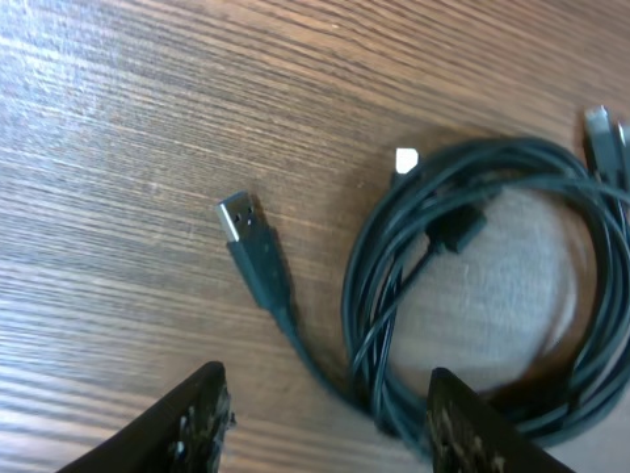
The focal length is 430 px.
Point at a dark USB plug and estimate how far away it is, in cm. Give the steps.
Position in the image: (251, 237)
Endpoints: (230, 197), (285, 307)
Apparent size = sqrt((285 - 230)^2 + (307 - 197)^2) = 123 px
Real size: about 4.1 cm
Depth = focal length * real size / apparent size = 430 * 4.1 / 123 = 14.3 cm
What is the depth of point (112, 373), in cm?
14.5
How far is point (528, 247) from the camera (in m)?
0.167
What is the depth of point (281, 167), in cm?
14.5
